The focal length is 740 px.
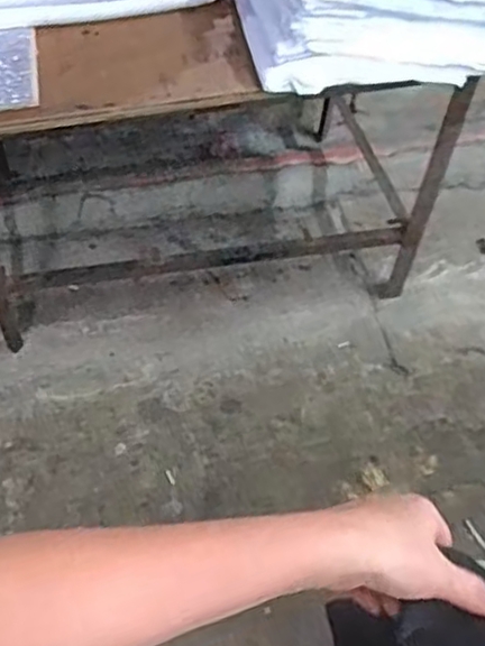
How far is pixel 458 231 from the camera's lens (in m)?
1.698

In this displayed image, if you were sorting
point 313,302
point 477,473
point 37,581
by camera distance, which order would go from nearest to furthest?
1. point 37,581
2. point 477,473
3. point 313,302

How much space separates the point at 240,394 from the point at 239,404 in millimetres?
21

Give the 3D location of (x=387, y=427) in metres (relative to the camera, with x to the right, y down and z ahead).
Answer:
(0.260, 0.187, 1.475)

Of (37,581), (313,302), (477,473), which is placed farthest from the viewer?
(313,302)

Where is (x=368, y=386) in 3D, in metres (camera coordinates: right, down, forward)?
(0.233, 0.114, 1.508)

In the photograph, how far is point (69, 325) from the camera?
152.1cm

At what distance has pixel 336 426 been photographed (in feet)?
4.802

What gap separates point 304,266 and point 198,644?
771 millimetres

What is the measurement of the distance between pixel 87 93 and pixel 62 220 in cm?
66.7

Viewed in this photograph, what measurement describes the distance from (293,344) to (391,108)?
2.317ft

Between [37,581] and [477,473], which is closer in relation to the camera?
[37,581]

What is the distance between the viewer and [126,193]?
5.490ft

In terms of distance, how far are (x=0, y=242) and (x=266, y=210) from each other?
0.620 metres

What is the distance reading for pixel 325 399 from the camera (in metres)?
1.482

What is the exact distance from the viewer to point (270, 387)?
1487mm

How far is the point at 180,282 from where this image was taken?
160.0 cm

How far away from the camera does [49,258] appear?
1653 millimetres

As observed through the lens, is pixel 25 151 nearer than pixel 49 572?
No

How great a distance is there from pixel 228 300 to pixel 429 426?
45.5 centimetres

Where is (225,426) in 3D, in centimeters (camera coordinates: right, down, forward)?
(-4.0, 19.0, 144.1)

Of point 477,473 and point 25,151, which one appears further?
point 25,151

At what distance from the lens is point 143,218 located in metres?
1.662
